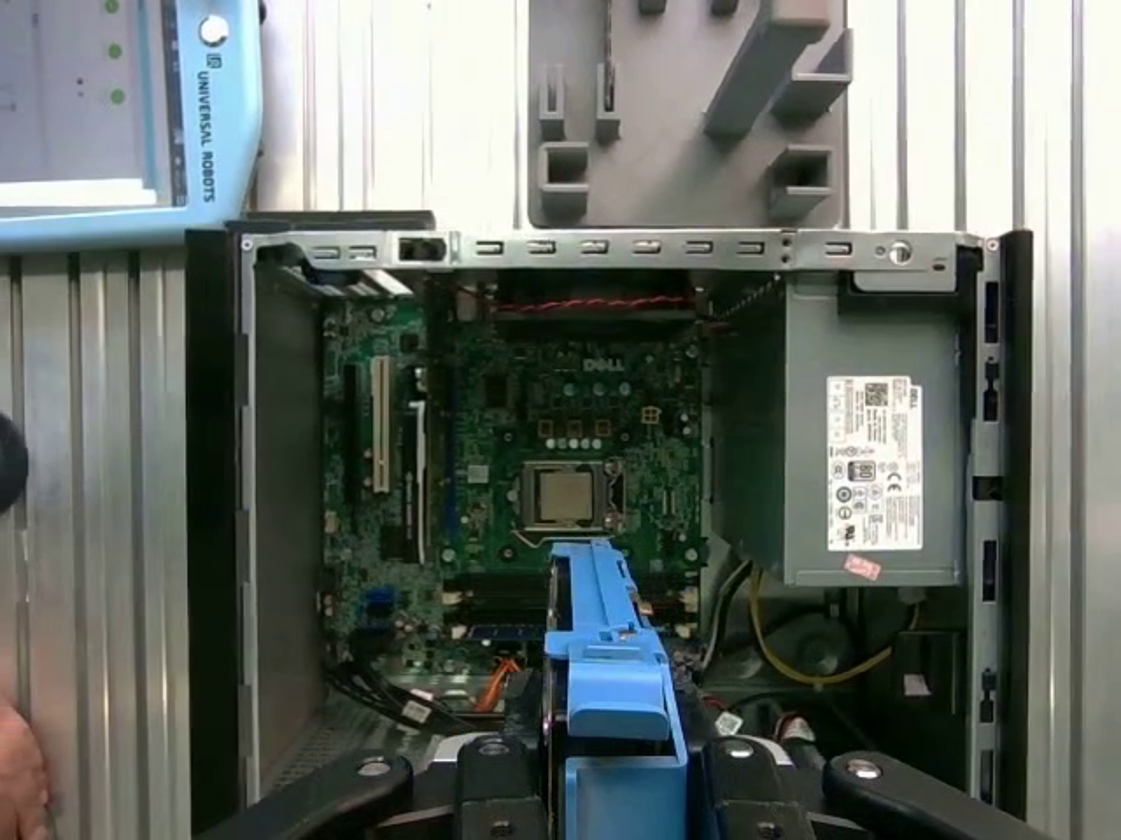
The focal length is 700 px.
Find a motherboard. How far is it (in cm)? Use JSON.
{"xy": [484, 445], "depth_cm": 44.7}
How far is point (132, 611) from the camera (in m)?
0.466
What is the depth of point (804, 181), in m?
0.438
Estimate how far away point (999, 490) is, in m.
0.300
